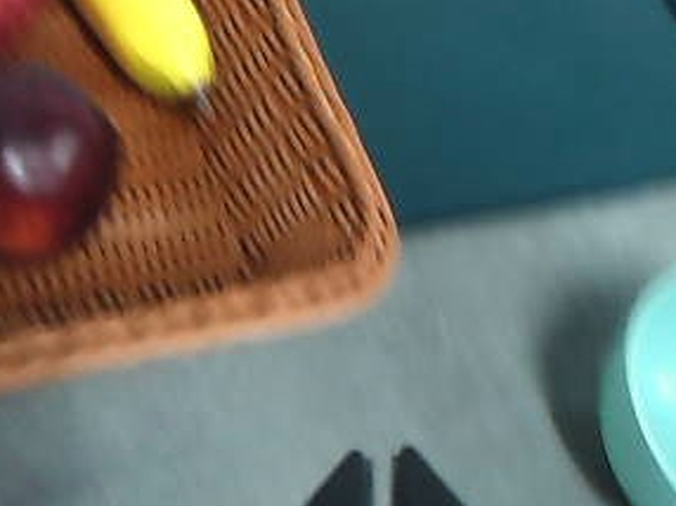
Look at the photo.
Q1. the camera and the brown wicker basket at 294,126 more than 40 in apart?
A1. No

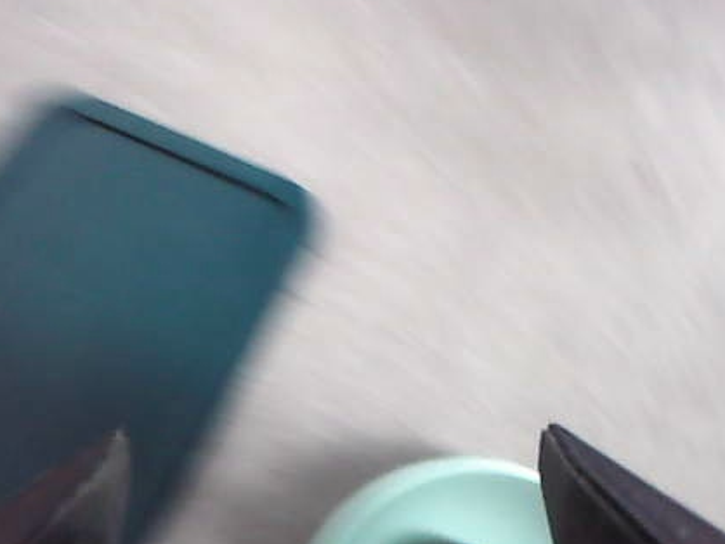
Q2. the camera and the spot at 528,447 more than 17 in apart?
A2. No

